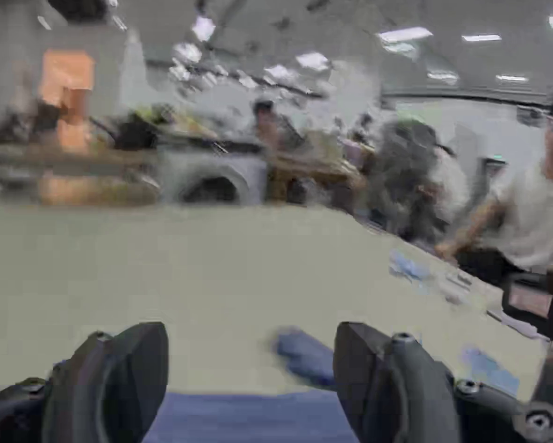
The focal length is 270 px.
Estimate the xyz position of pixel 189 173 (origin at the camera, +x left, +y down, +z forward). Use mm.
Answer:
(451, -250, 1321)

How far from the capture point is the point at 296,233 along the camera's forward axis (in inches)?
37.41

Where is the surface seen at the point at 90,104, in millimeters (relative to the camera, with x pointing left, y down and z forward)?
(4066, -2587, 4534)

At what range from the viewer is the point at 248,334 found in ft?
1.363

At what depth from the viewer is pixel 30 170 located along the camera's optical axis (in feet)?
2.866

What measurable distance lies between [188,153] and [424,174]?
1373mm

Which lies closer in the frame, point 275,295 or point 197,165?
point 275,295

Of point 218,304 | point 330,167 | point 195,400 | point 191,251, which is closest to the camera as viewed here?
point 195,400

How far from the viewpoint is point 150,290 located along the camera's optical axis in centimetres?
47.4

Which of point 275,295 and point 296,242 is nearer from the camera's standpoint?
point 275,295

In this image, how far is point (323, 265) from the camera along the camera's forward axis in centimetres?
72.2

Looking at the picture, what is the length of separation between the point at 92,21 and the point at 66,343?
6563mm

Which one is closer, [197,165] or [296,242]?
[296,242]

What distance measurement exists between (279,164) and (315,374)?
1.298 meters

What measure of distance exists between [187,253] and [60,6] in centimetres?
584.7

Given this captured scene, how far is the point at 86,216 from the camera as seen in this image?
763 mm

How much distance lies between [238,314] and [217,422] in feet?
0.743

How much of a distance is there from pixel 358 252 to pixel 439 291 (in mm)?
294

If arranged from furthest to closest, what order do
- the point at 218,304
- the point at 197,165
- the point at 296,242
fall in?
the point at 197,165 > the point at 296,242 > the point at 218,304

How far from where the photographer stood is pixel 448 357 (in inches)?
15.50

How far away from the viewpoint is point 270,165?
4.931 ft

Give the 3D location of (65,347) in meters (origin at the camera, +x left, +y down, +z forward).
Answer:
(0.296, 0.190, 0.275)

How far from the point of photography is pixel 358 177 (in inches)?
66.68
